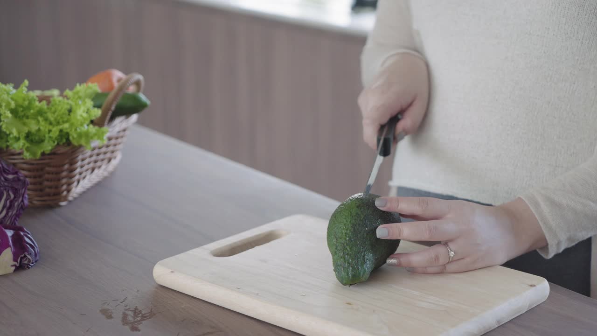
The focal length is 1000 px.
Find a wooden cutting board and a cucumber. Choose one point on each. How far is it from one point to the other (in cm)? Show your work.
Wooden cutting board: pixel (332, 307), depth ≈ 111.7 cm
Cucumber: pixel (123, 103), depth ≈ 148.7 cm
Gap across the image ≈ 39.1 cm
Depth gap = 148.7 − 111.7 = 37.0 cm
Straight-line distance = √(gap across the image² + depth gap²) = √(39.1² + 37.0²) = 53.8 cm
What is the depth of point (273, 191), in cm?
152.2
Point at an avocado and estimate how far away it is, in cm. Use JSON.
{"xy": [358, 238], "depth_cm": 114.9}
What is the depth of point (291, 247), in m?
1.271
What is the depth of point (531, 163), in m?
1.348
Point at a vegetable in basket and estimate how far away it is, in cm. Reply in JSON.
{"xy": [108, 80], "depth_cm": 156.5}
